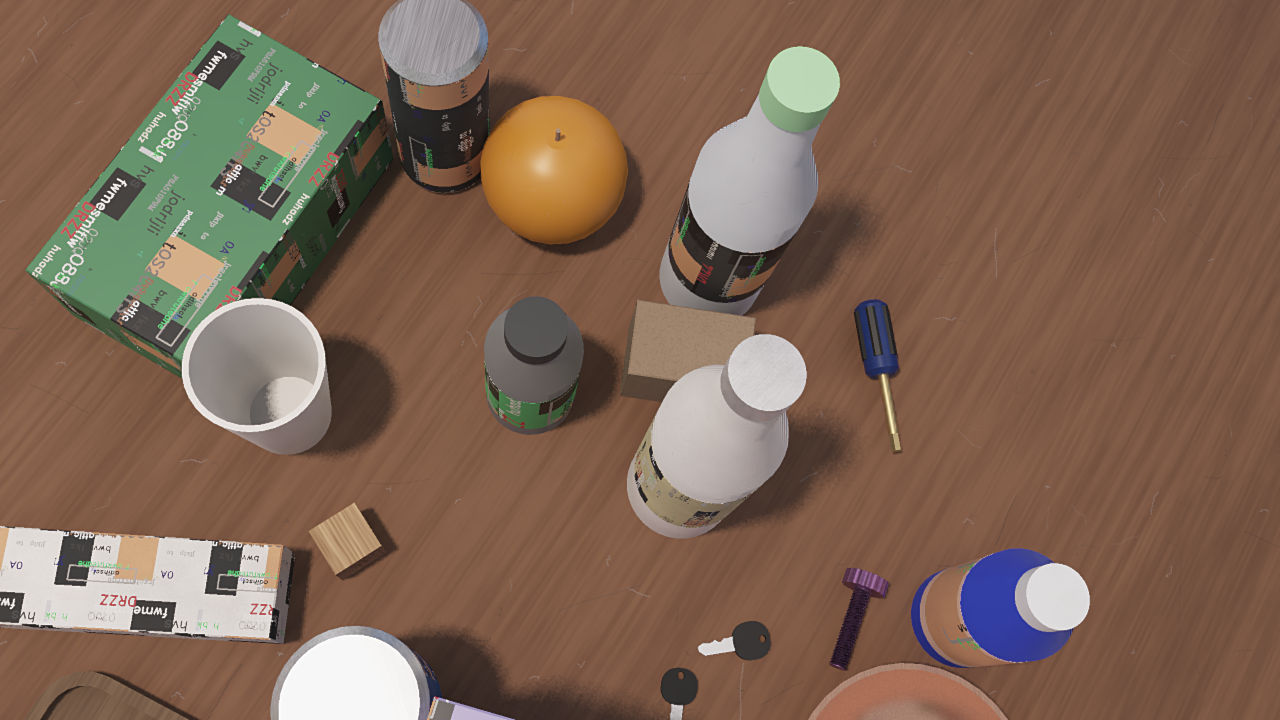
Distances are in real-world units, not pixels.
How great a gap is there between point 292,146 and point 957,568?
411mm

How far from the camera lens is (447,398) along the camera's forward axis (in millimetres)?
671

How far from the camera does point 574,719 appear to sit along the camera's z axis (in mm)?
630

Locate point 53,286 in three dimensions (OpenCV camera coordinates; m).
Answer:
(-0.289, -0.036, 0.592)

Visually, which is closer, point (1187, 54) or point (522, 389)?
point (522, 389)

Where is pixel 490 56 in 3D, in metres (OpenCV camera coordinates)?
(-0.091, -0.185, 0.734)

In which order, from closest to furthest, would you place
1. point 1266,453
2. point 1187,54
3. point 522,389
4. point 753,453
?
1. point 753,453
2. point 522,389
3. point 1266,453
4. point 1187,54

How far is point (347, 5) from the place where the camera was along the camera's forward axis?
73.3 centimetres

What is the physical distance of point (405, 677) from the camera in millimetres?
511

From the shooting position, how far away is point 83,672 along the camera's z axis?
601 millimetres

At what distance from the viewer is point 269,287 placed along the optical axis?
2.070ft

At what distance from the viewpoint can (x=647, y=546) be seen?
660 millimetres

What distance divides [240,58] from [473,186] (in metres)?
0.146

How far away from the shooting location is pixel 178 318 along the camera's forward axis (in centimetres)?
59.4

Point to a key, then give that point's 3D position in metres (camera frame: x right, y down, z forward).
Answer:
[741,642], at (0.055, 0.152, 0.648)

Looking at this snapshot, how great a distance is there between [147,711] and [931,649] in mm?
407

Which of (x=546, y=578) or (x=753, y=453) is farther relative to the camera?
(x=546, y=578)

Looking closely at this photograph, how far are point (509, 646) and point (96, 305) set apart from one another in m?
0.271
